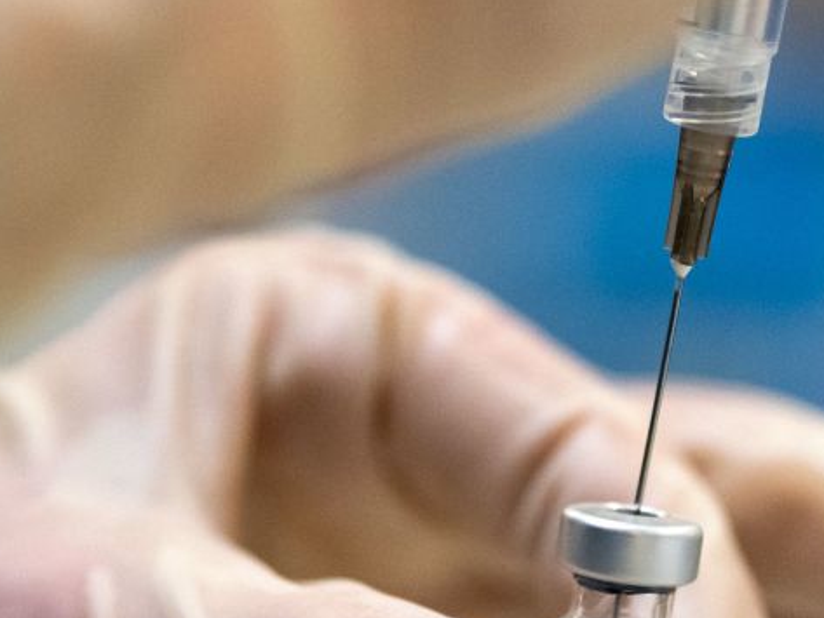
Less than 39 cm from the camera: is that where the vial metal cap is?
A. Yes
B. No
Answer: A. Yes
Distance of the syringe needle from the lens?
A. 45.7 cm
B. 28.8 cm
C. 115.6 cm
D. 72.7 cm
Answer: B. 28.8 cm
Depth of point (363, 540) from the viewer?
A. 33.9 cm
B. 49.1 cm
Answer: A. 33.9 cm
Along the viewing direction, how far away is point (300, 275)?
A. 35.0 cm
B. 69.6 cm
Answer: A. 35.0 cm
